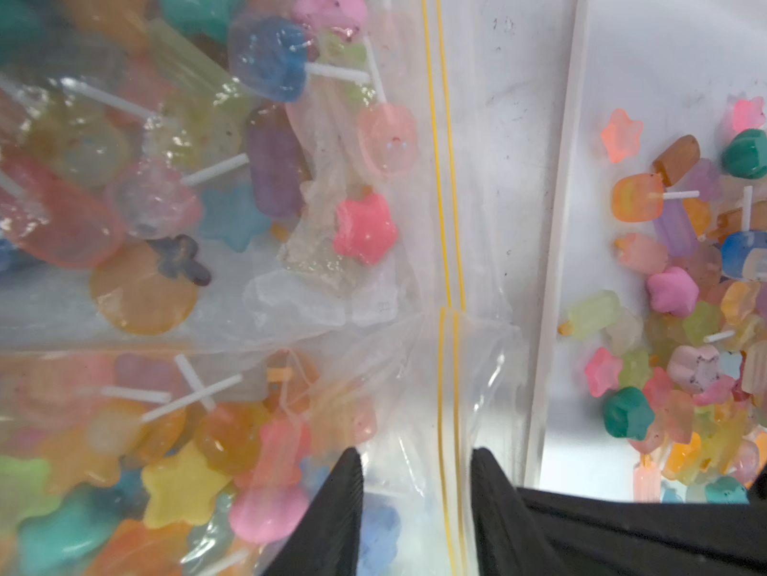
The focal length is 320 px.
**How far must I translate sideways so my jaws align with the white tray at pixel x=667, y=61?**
11.9 cm right

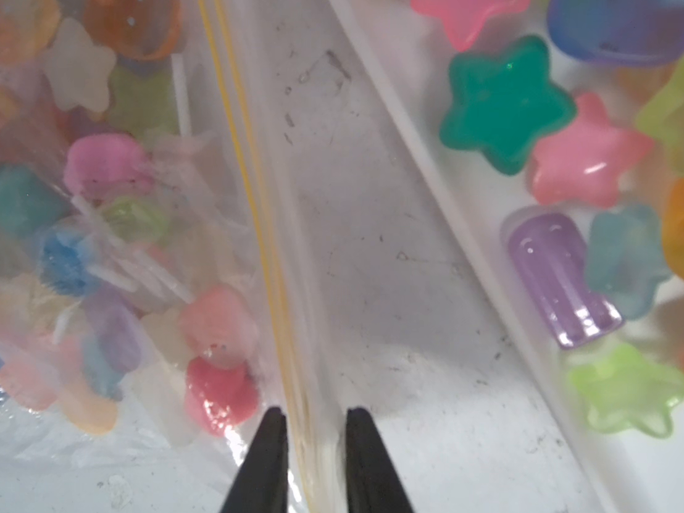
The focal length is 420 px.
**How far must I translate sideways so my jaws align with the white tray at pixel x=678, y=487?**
8.2 cm right

